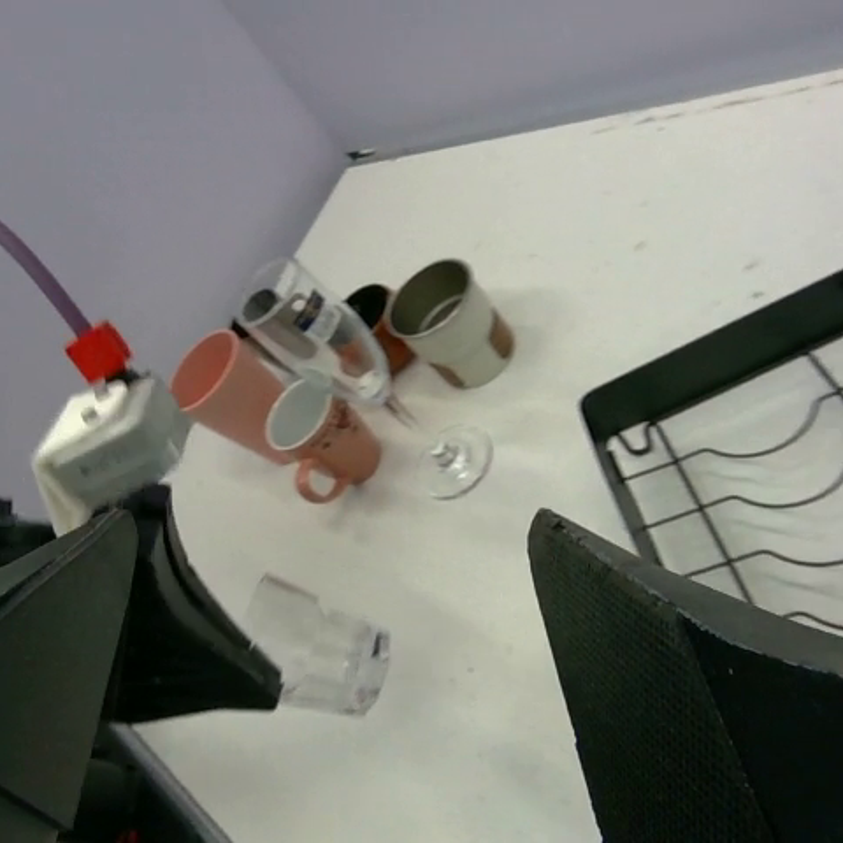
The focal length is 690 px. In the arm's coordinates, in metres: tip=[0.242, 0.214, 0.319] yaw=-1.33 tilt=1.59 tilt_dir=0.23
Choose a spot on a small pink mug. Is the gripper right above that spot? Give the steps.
Small pink mug: at (329, 441)
Spot straight below the gripper: (715, 796)
Gap right in the image ≈ -0.182 m
Gap up in the image ≈ 0.268 m
Image right, in the arm's axes = (cos(yaw), sin(yaw)) = (cos(-1.33), sin(-1.33)) = (0.238, -0.971)
Image up, in the arm's axes = (-sin(yaw), cos(yaw)) = (0.971, 0.238)
Move = gap right × image right + gap up × image up = -0.182 × (0.238, -0.971) + 0.268 × (0.971, 0.238) = (0.217, 0.241) m
Goal = tip + move = (0.242, 0.214) + (0.217, 0.241) = (0.459, 0.455) m
Distance to move = √(0.217² + 0.241²) = 0.324 m
Lined up (within 0.02 m)? 0.324 ≥ 0.02, so no
